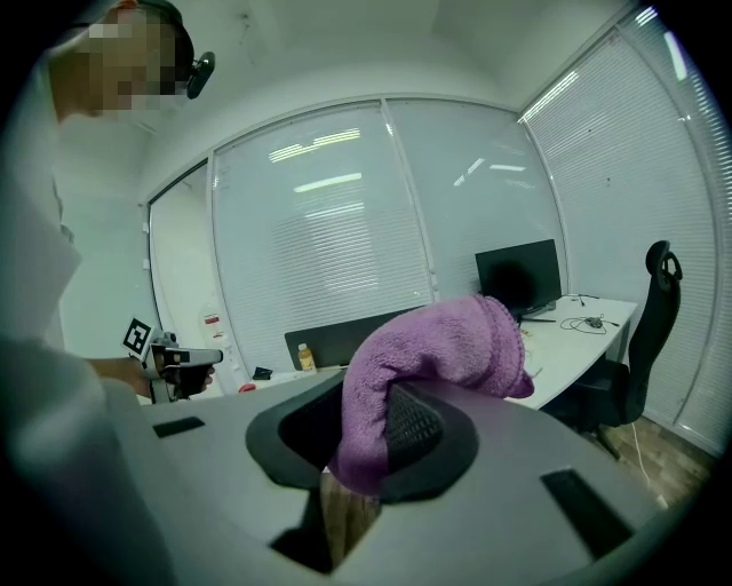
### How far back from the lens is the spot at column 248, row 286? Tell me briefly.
Roughly 0.909 meters from the viewpoint.

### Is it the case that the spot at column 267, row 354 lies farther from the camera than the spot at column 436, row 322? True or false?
True

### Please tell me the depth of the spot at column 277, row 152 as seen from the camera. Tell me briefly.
0.853 meters or so.

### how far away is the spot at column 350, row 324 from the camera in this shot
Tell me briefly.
Depth: 0.888 meters.

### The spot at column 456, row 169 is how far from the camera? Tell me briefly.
The spot at column 456, row 169 sits about 0.863 meters away.

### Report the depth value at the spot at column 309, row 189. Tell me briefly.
Its depth is about 0.876 meters.

